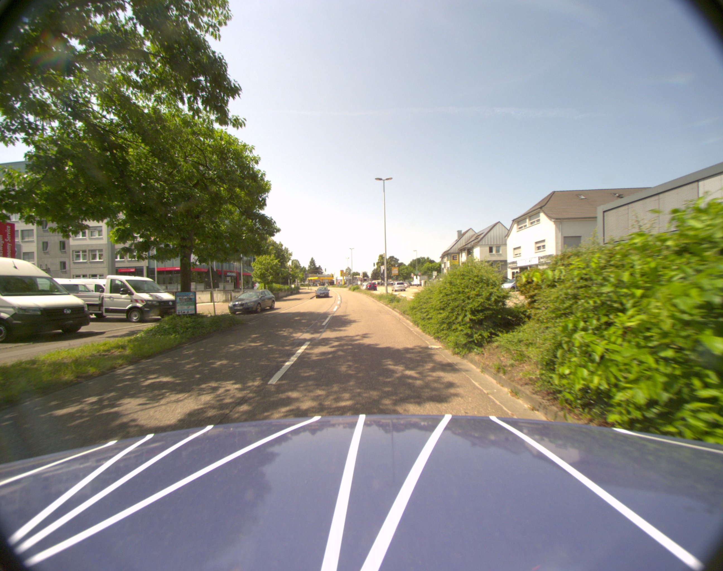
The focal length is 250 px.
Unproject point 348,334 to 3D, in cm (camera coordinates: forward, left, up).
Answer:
(845, 47, -154)

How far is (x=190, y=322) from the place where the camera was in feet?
32.2

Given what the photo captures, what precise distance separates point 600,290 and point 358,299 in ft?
77.0

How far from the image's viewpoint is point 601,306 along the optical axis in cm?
219

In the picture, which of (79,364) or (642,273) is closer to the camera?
(642,273)

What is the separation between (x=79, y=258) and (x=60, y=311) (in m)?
43.7

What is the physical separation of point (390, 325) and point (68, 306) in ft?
37.6

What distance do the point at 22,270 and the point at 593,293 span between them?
15523mm

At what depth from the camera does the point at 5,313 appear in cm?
767

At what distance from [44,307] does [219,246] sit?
564 centimetres

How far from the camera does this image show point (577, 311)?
2609mm

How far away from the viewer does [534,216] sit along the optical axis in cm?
3165

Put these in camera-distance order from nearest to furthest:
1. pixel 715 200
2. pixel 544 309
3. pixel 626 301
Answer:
pixel 626 301 → pixel 544 309 → pixel 715 200

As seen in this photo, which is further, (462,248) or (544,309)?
(462,248)

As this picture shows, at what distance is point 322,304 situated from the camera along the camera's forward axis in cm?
2189

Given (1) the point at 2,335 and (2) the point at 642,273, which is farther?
(1) the point at 2,335

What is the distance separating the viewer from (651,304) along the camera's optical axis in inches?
72.4

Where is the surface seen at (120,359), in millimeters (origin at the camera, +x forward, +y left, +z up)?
(6408, 6127, -1788)

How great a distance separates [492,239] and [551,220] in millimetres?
19275

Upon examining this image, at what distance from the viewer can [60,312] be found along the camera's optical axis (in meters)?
8.47

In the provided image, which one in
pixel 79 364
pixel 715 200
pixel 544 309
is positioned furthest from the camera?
pixel 715 200

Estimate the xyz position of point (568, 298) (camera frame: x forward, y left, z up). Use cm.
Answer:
(279, -226, -11)

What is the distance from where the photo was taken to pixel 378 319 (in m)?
11.8
